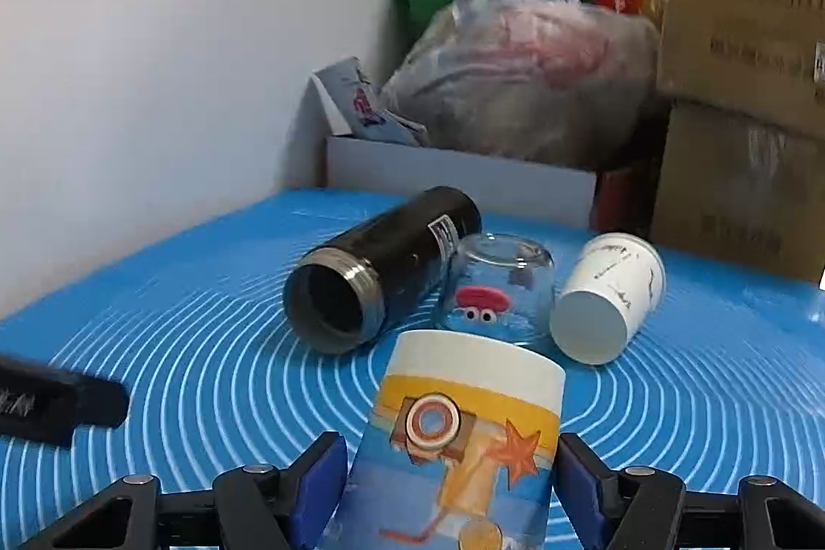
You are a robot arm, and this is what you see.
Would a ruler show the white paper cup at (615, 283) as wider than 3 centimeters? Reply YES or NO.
YES
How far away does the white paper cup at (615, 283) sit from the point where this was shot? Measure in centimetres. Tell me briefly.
It's 32.4 centimeters away.
